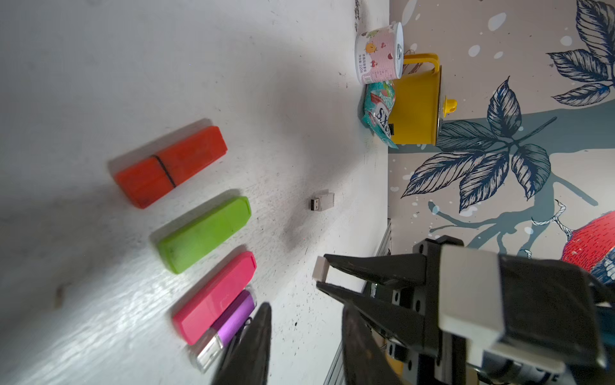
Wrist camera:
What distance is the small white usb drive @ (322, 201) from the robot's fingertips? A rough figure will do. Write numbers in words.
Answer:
sixteen centimetres
